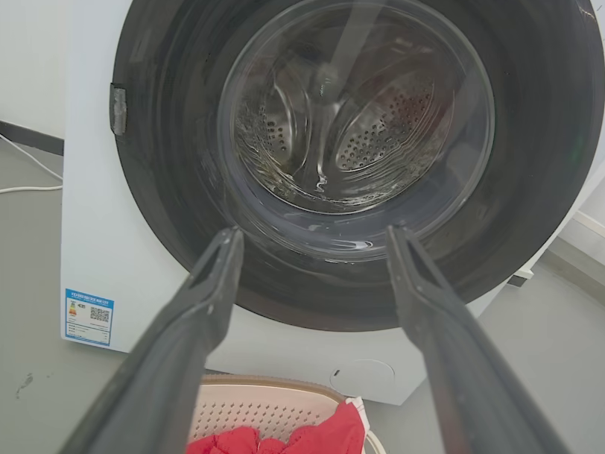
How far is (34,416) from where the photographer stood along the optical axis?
0.530m

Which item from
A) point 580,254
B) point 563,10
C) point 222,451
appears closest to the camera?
point 563,10

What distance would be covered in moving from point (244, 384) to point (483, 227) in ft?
1.233

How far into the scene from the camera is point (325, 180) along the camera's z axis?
49.6cm

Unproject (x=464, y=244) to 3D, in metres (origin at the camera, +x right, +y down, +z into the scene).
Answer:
(0.196, 0.022, 0.434)

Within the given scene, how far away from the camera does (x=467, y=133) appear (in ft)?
1.322

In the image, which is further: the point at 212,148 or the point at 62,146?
the point at 62,146

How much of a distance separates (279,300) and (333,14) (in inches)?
13.34

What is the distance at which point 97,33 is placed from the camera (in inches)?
13.93

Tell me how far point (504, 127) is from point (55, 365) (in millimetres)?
724

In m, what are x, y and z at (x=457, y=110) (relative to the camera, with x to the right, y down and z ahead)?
(0.174, -0.131, 0.398)

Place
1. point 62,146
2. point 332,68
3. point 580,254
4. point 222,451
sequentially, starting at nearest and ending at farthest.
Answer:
1. point 332,68
2. point 222,451
3. point 62,146
4. point 580,254

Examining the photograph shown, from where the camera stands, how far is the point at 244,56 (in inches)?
14.77

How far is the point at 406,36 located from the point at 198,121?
235 millimetres

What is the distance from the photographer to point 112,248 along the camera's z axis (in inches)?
19.63

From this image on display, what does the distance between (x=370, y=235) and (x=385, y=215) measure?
0.038 meters

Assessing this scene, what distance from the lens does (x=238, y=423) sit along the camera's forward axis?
0.547 meters

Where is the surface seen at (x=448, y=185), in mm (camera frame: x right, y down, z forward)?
(182, -51, 448)

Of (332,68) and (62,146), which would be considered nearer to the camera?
(332,68)

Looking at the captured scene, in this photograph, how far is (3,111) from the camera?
996mm

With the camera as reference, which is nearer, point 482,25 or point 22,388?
point 482,25

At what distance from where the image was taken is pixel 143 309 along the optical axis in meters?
0.558

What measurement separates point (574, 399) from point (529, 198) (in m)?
0.866
